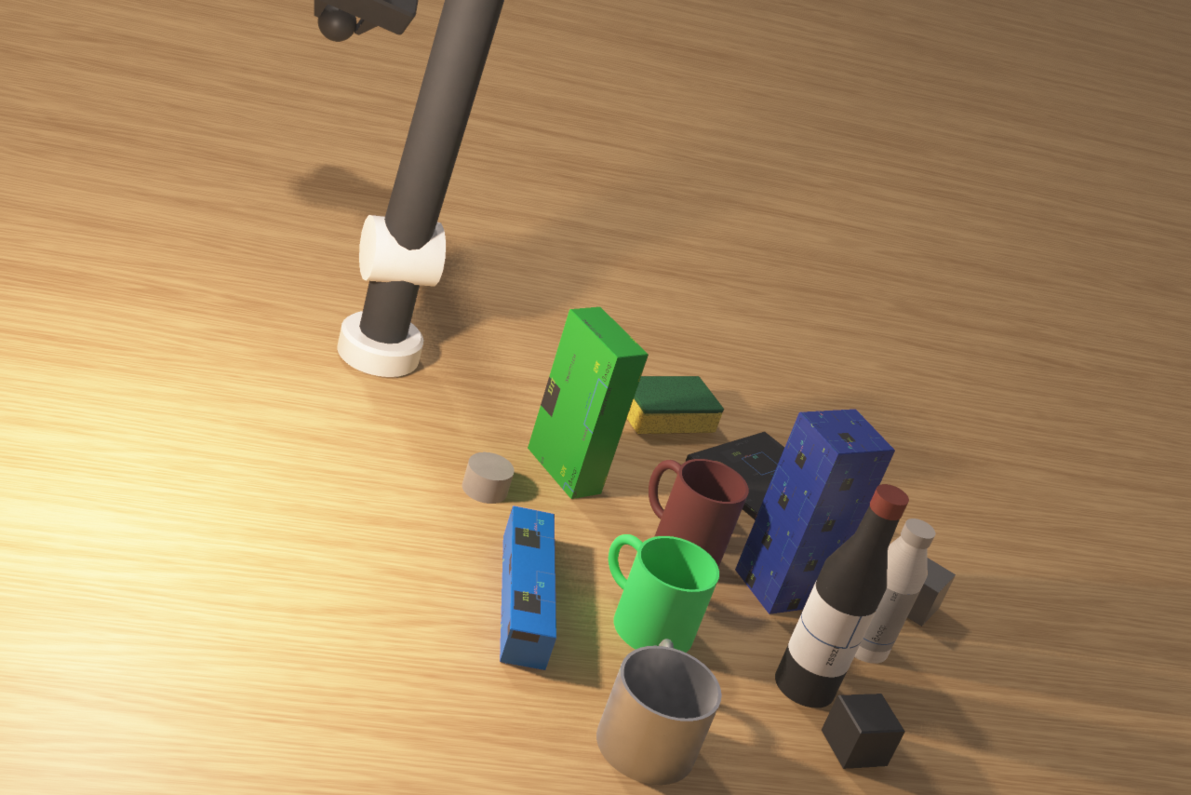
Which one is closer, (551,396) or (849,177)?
(551,396)

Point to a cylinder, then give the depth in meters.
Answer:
[488,478], 1.565 meters

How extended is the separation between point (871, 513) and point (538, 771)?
0.365 metres

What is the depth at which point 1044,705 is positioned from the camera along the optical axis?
155.0 cm

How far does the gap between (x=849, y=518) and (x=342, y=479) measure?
0.503 m

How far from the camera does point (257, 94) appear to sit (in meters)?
2.265

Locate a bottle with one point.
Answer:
(899, 589)

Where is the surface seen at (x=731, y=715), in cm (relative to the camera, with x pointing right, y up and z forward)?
(12.4, -29.0, 141.1)

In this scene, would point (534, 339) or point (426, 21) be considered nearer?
point (534, 339)

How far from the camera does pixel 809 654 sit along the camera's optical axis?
4.671 feet

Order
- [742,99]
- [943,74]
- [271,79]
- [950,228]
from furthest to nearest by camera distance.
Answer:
[943,74]
[742,99]
[950,228]
[271,79]

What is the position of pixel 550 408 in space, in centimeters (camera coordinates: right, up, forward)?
(-4.8, -1.1, 163.8)

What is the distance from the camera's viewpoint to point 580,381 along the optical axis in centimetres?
158.9

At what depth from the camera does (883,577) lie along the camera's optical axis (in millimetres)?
1385

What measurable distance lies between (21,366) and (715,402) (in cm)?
76.1

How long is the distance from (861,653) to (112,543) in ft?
2.360

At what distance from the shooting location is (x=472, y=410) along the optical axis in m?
1.717

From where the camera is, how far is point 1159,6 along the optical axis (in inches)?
176.23

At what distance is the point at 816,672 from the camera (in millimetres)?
1428
